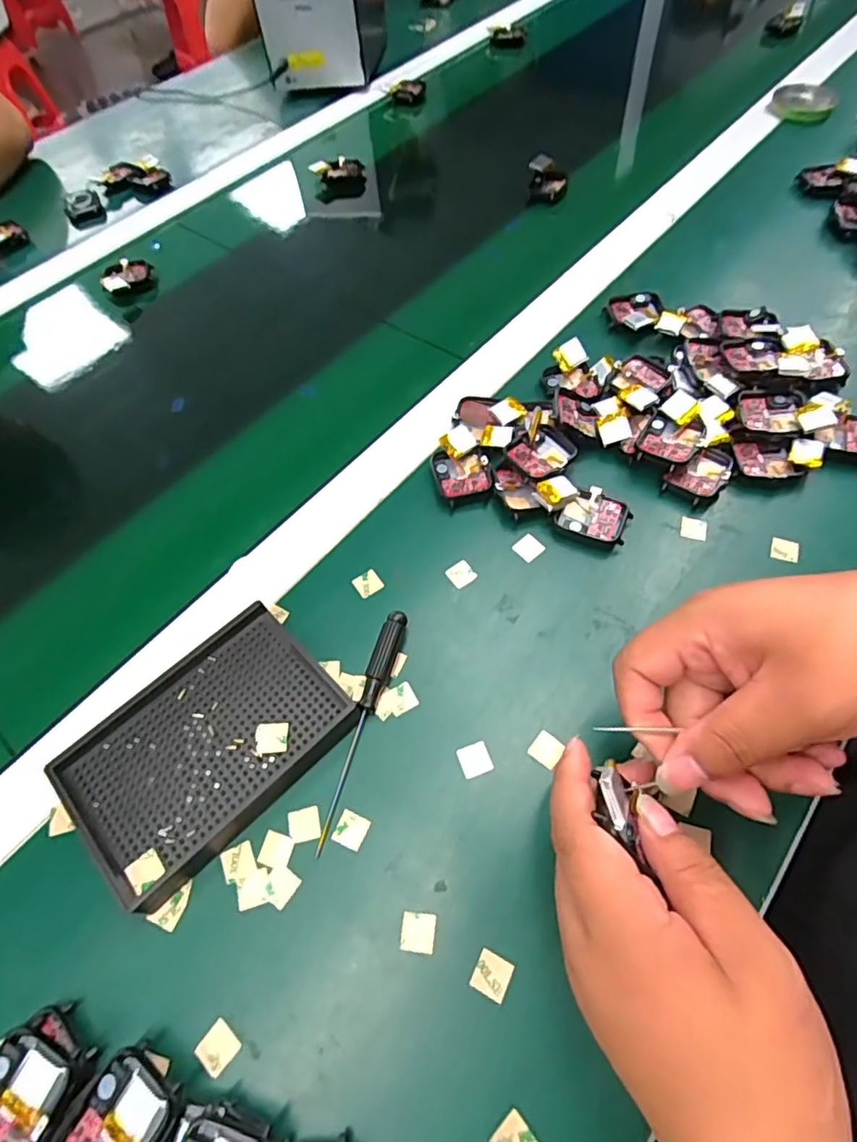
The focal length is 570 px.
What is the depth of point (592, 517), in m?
0.360
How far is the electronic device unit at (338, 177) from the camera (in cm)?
63.7
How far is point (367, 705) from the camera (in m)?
0.301
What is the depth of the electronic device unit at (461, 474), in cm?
39.2
